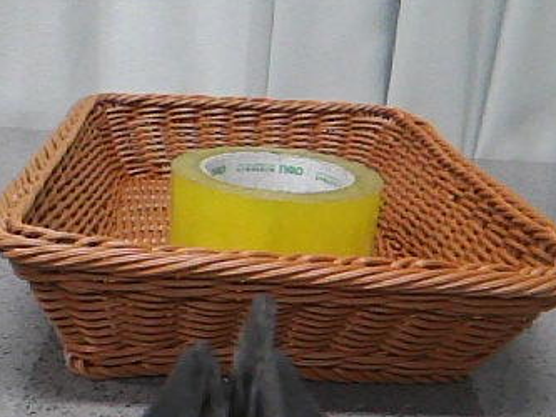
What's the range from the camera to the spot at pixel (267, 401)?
3.8 inches
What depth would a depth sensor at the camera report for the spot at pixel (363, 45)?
30.5 inches
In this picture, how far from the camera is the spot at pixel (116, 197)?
21.1 inches
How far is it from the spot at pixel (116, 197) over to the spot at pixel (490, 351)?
11.1 inches
